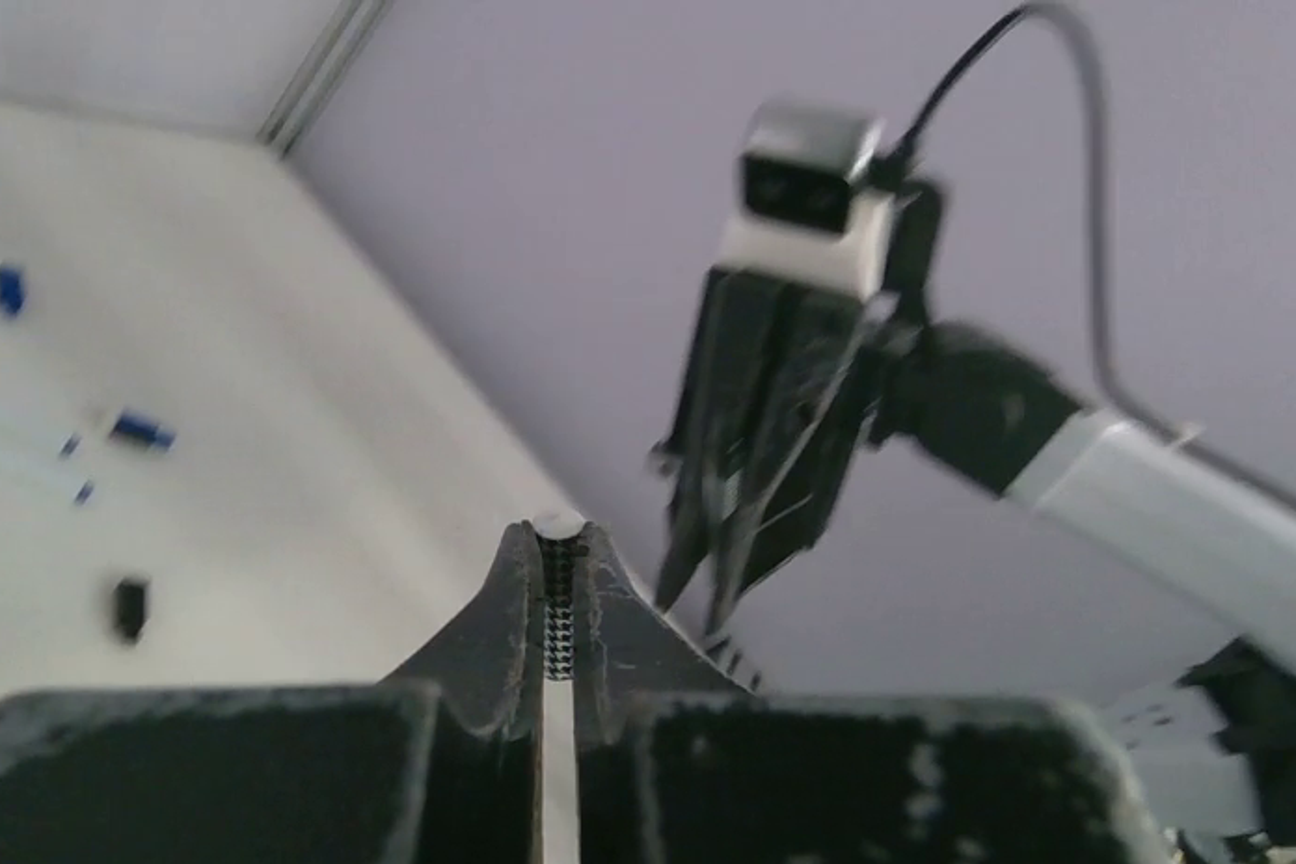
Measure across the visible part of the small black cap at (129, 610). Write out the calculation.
Physical size ~ 3.1 cm
Opposite edges: (128, 639), (131, 578)
Size in the image = sqrt((131 - 128)**2 + (639 - 578)**2) = 61 px
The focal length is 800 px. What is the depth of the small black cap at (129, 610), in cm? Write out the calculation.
Depth = focal length * physical size / size in the image = 800 * 3.1 / 61 = 40.7 cm
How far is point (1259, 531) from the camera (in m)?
0.345
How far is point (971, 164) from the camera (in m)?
0.650
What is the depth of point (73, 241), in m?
0.546
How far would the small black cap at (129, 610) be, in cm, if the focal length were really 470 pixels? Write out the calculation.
Depth = focal length * physical size / size in the image = 470 * 3.1 / 61 = 23.9 cm
